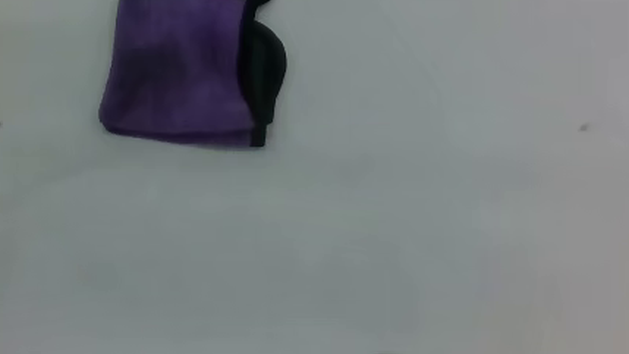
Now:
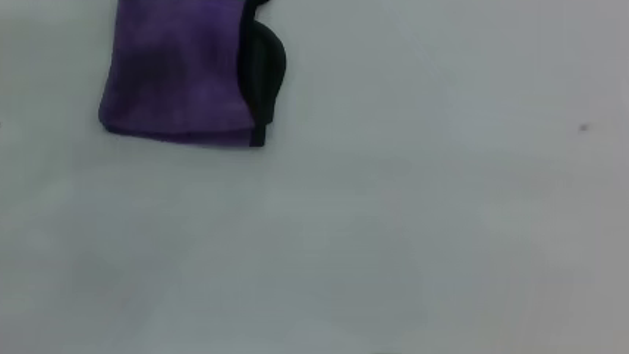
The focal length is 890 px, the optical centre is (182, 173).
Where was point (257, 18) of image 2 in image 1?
[257, 18]
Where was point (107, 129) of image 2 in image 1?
[107, 130]
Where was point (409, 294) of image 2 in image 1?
[409, 295]
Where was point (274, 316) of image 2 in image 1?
[274, 317]
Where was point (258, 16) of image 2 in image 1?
[259, 17]
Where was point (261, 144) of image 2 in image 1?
[261, 145]
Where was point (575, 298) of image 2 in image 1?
[576, 299]
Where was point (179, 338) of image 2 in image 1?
[178, 338]
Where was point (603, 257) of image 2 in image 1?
[604, 258]
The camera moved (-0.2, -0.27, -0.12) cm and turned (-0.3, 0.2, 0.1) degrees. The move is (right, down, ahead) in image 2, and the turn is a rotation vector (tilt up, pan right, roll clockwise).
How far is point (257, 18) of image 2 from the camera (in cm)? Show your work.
In image 1: (257, 18)
Lens distortion: small
Without the rotation = (257, 18) rotated by (0.3, -0.2, -0.1) degrees = (254, 13)
Disparity in y = 13 - 18 = -5 px, too small to triangulate
Depth by eye ≈ 61.5 cm
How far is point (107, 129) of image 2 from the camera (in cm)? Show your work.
In image 1: (107, 130)
Lens distortion: small
Without the rotation = (107, 130) rotated by (0.3, -0.2, -0.1) degrees = (104, 125)
Disparity in y = 125 - 129 = -4 px, too small to triangulate
Depth by eye ≈ 57.1 cm
